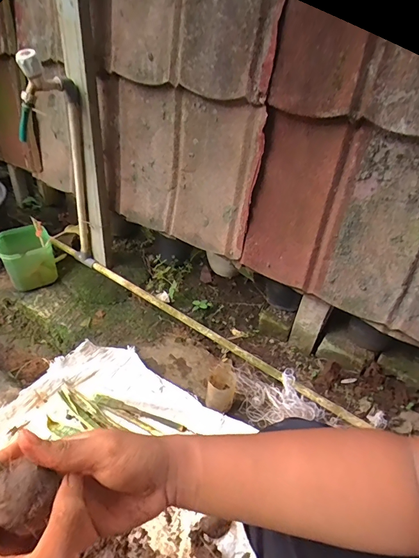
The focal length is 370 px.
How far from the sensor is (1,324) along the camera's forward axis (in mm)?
1285

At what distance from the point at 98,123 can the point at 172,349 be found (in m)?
0.647

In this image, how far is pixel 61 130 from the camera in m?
1.133

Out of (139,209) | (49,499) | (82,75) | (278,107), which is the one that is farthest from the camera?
(139,209)

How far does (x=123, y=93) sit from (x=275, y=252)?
1.831 feet

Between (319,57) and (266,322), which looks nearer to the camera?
(319,57)

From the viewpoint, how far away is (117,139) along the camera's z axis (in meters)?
1.026

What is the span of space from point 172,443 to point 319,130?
61.0 cm

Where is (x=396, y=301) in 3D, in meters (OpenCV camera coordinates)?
(0.398, 0.048, 0.786)

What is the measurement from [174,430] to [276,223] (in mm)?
545

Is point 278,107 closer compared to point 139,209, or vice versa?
point 278,107

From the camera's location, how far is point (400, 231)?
2.412 feet

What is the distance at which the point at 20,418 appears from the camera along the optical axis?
0.865 m

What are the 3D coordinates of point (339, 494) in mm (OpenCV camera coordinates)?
(116, 193, 329)

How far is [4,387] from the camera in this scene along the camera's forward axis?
0.921 m

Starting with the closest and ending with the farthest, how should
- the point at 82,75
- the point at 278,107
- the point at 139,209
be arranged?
the point at 278,107, the point at 82,75, the point at 139,209

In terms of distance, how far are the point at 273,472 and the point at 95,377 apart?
0.719m

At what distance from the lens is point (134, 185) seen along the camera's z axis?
3.527ft

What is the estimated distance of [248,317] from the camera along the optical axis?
1.222 meters

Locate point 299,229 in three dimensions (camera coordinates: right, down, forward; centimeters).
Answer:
(20.7, -11.4, 84.8)

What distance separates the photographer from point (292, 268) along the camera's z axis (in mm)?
904

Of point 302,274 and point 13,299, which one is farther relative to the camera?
point 13,299

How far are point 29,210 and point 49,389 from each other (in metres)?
0.923
